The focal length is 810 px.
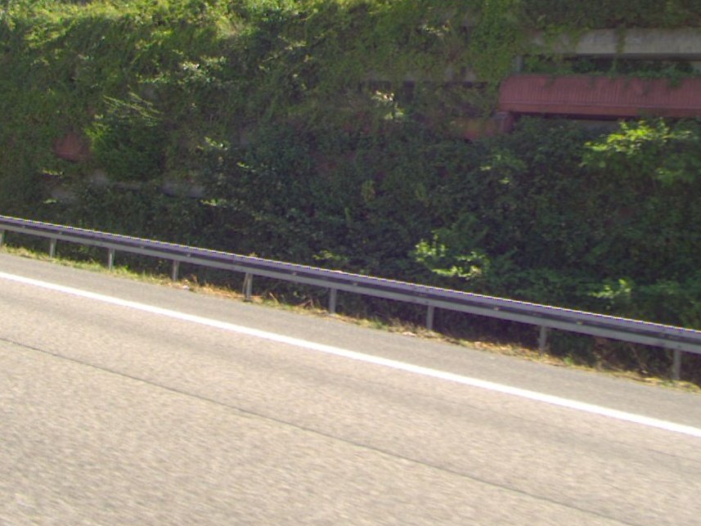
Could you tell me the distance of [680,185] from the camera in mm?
14416

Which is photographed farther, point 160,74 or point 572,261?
point 160,74

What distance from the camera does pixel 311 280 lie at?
14690 mm

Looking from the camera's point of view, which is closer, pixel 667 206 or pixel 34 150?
pixel 667 206

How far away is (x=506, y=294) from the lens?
579 inches

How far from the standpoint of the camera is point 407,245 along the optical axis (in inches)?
664

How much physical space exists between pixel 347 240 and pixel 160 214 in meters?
5.64

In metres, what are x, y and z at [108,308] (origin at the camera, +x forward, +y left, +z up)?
(11.66, 3.49, -0.63)

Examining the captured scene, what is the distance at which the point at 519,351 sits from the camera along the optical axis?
41.1ft

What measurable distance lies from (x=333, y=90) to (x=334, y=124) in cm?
108

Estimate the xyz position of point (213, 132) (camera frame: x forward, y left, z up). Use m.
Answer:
(20.73, 3.54, 3.26)

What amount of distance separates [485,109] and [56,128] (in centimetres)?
1345

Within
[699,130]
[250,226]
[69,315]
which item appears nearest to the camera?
[69,315]

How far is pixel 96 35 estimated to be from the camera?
78.4 feet

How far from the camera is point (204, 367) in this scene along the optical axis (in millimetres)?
8111

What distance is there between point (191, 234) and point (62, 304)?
835 cm

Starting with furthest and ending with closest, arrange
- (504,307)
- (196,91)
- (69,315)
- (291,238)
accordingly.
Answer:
(196,91) → (291,238) → (504,307) → (69,315)

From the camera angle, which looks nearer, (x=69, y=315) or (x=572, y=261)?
(x=69, y=315)

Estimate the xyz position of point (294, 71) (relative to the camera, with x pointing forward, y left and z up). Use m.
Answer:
(19.37, 1.35, 4.46)

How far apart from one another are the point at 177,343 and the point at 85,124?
604 inches

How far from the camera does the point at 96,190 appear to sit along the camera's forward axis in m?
22.1

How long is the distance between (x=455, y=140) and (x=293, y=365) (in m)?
9.60

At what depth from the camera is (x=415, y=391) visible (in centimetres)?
831
